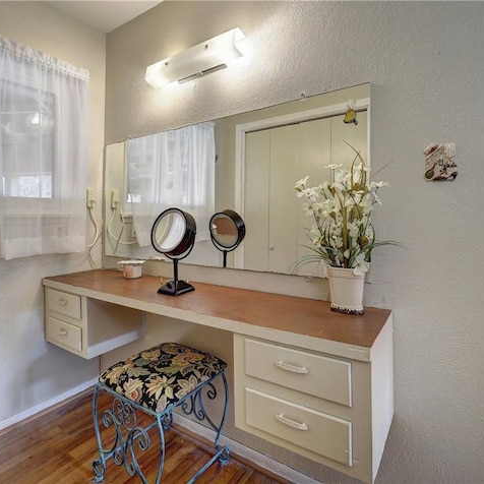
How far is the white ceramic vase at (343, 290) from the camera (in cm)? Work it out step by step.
Edges: (345, 268), (345, 313)
Actual size ≈ 15.4 cm
Size in pixels = 313 - 268 = 45 px
Focal length ≈ 300 px
Distance from the camera = focal length * actual size / size in pixels = 300 * 15.4 / 45 = 102.7 cm
